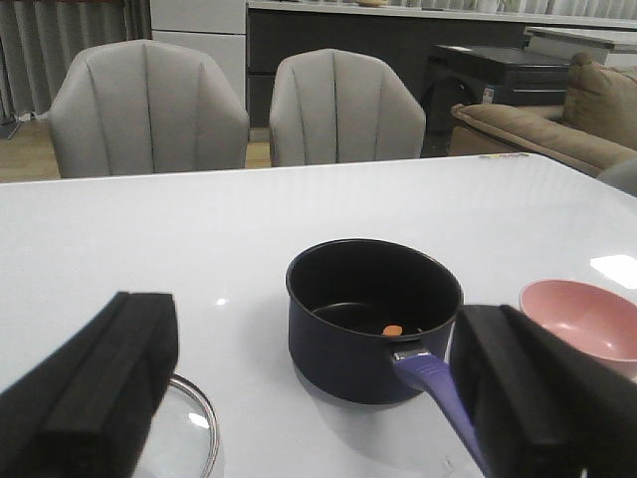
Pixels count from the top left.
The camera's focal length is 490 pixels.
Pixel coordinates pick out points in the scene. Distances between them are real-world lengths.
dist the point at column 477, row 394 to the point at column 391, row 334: 44.3 cm
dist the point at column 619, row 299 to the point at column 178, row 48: 120.7 cm
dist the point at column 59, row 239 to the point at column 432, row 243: 53.3 cm
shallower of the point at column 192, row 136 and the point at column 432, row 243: the point at column 432, row 243
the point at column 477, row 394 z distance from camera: 9.2 cm
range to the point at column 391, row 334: 52.3 cm
